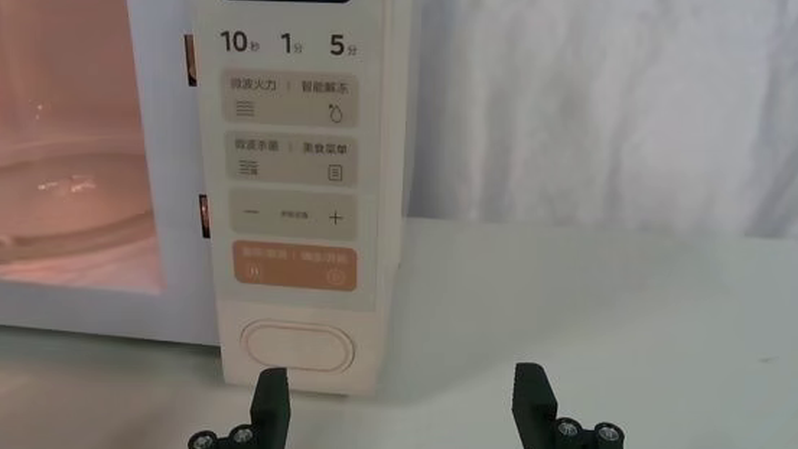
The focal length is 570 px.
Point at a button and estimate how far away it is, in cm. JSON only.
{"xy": [299, 351], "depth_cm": 28.7}
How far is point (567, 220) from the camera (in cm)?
60.8
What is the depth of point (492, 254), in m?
0.47
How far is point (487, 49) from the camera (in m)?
0.56
